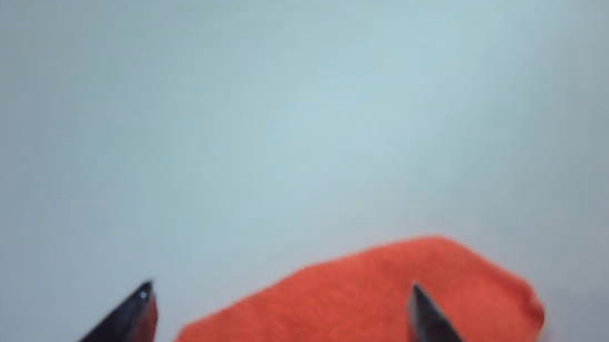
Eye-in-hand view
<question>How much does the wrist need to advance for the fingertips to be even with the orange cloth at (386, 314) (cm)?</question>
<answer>9.8 centimeters</answer>
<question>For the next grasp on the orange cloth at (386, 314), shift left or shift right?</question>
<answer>Right</answer>
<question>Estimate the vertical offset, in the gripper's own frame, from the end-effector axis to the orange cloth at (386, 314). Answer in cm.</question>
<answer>Down 12.6 centimeters</answer>
